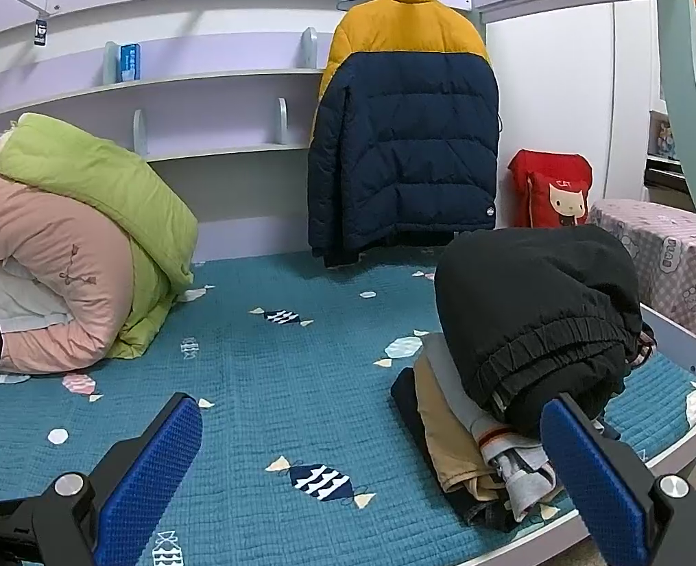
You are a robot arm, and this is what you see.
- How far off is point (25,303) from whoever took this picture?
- 77.4 centimeters
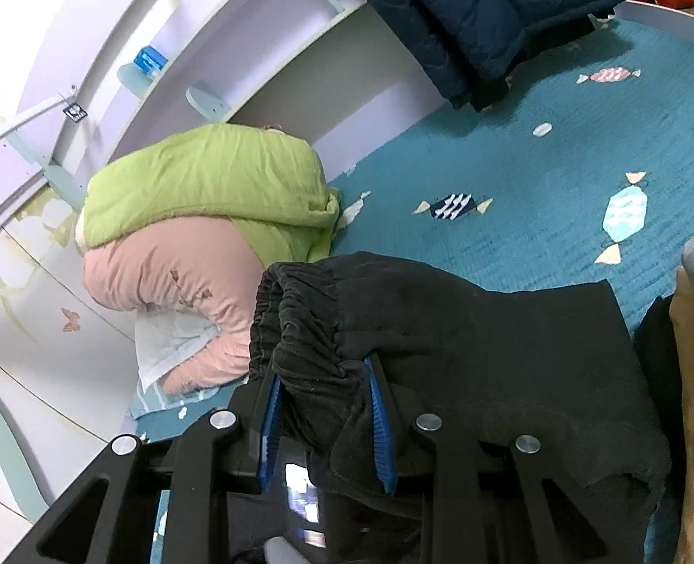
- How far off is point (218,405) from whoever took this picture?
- 71.8 centimeters
